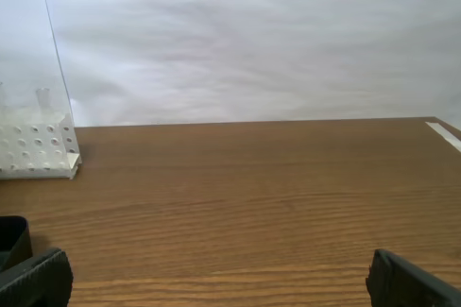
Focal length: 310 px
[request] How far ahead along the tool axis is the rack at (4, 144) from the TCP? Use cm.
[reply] Roughly 29 cm
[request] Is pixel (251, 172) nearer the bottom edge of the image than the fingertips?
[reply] No
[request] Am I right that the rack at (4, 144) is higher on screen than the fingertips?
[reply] Yes
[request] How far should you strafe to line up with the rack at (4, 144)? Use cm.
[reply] Left 32 cm
